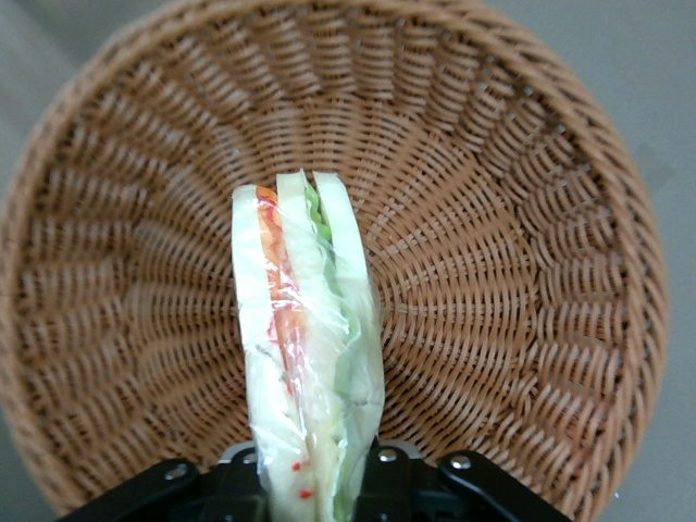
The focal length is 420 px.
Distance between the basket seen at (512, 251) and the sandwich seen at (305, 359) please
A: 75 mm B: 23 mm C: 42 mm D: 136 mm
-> D
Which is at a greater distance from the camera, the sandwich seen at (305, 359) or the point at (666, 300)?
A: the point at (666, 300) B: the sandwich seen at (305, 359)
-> A
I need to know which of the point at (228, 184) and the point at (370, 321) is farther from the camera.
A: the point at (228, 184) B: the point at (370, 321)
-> A
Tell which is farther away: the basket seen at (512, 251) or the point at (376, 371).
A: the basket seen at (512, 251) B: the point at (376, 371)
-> A
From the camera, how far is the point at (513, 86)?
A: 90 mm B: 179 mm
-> B
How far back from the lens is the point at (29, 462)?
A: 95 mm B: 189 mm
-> B
